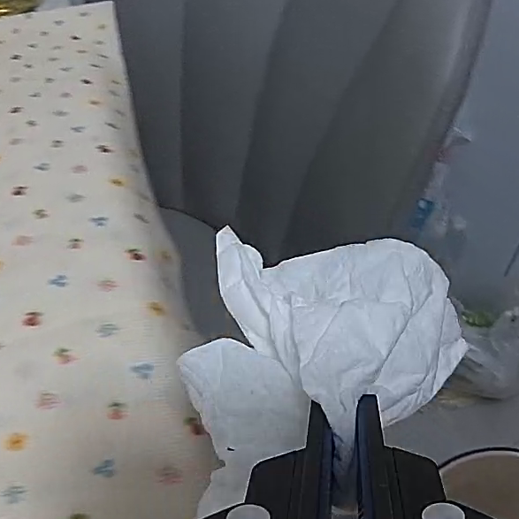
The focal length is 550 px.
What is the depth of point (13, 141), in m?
0.267
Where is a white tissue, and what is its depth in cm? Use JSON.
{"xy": [336, 326], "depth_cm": 13.0}
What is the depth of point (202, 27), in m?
0.552
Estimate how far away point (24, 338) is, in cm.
18.4
